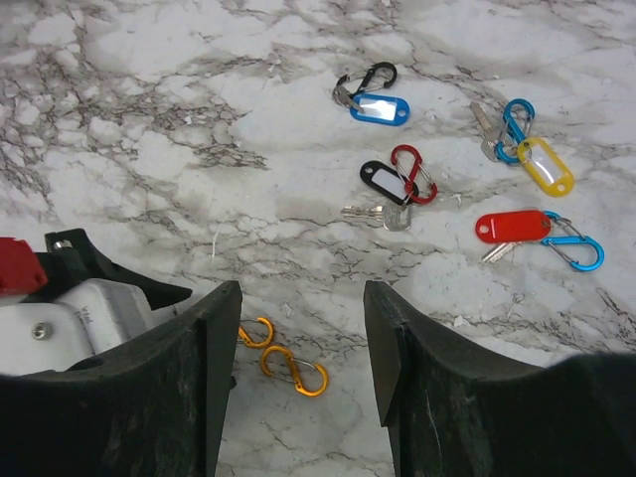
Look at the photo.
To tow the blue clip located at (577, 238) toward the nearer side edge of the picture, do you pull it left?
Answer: No
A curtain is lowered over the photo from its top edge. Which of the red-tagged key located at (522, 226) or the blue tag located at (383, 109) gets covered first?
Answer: The blue tag
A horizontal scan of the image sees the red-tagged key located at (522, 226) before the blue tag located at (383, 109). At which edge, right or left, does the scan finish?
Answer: Left
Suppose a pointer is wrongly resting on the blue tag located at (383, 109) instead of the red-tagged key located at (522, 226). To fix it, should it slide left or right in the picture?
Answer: Right
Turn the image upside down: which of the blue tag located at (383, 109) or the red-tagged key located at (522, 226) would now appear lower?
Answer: The blue tag
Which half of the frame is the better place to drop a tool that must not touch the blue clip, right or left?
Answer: Left
